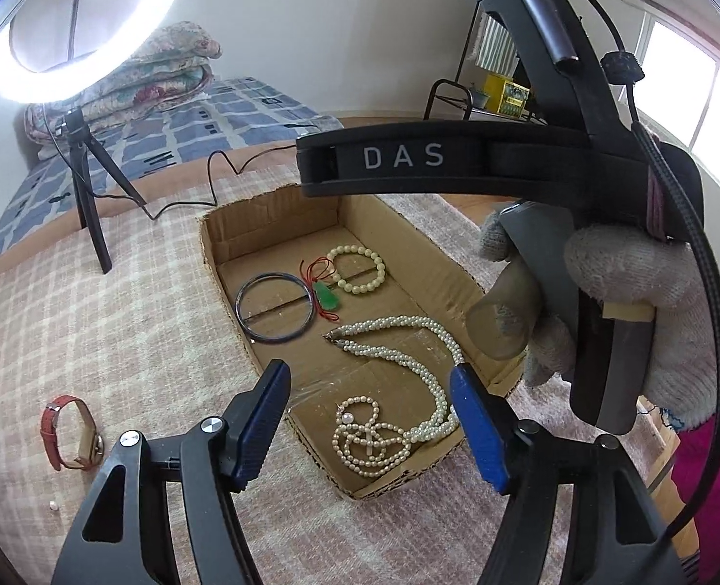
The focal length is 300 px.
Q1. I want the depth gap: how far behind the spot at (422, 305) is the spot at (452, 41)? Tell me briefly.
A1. About 1202 mm.

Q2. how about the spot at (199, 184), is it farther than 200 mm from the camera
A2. Yes

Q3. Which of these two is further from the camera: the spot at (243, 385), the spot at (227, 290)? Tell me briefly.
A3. the spot at (227, 290)

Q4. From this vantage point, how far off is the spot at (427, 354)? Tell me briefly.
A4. The camera is 247 mm from the spot at (427, 354).

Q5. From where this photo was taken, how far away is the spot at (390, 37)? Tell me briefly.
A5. About 1316 mm.

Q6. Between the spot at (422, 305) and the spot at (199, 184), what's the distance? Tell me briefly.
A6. My estimate is 366 mm.

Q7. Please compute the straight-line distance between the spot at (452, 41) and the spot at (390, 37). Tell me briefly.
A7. Estimated: 545 mm.

